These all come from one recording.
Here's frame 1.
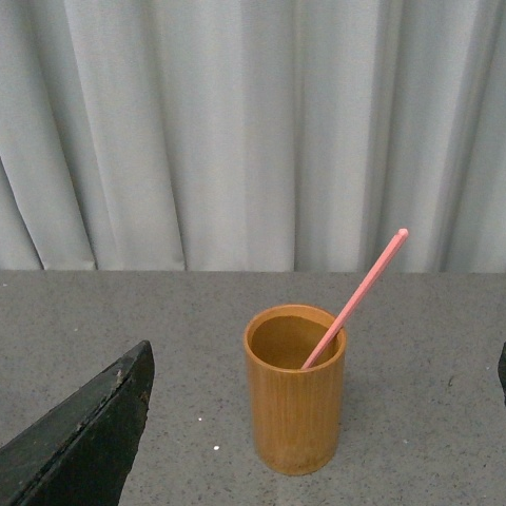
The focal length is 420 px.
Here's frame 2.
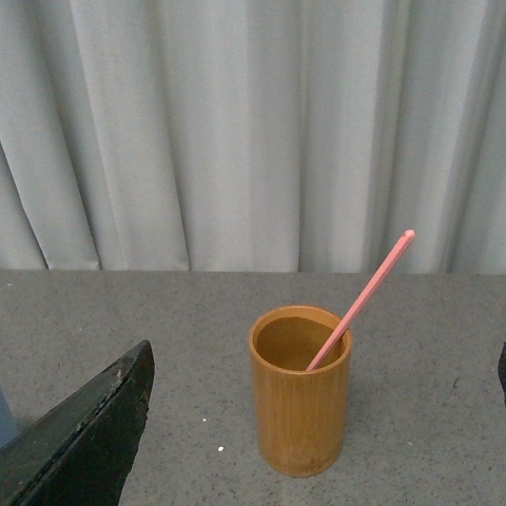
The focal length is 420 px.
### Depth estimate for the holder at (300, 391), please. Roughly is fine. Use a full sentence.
The holder at (300, 391) lies at roughly 311 mm from the camera.

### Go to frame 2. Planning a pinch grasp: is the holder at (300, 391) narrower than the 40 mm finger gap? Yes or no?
No

